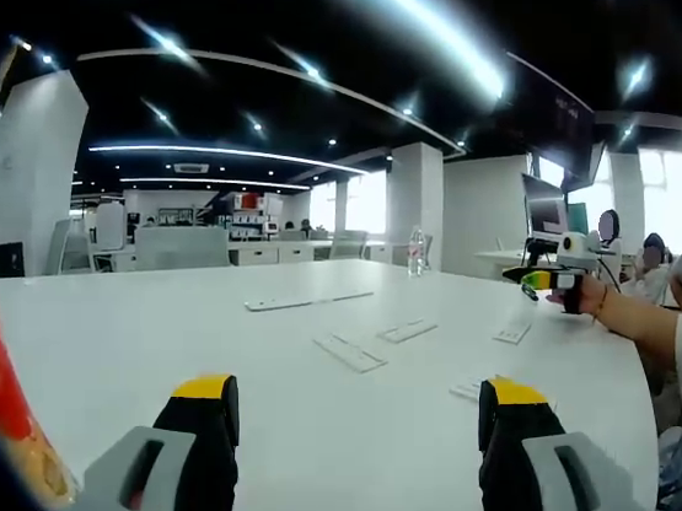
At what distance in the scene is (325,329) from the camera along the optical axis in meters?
0.38

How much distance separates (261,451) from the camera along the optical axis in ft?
0.45

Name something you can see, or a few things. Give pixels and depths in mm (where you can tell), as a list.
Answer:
- monitor (542, 210): 742 mm
- white table (125, 335)

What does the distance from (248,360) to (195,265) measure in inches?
37.85

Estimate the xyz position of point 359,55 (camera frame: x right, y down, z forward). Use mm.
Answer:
(167, -2107, 2142)

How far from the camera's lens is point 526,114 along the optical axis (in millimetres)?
2241

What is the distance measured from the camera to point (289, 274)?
0.83 m

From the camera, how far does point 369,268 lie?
101.0cm

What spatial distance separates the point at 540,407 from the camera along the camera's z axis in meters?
0.06

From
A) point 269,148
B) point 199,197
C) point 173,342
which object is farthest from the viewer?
point 199,197

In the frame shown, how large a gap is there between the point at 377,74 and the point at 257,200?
14.169 feet

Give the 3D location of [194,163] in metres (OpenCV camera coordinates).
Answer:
(-3.437, -2.132, 5.113)

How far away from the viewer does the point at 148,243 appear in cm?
91.9

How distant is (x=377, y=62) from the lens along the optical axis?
7.326 feet

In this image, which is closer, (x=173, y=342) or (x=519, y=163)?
(x=173, y=342)

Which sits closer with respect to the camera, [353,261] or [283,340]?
[283,340]

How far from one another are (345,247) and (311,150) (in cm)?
312.9

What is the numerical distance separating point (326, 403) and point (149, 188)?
7.19 metres
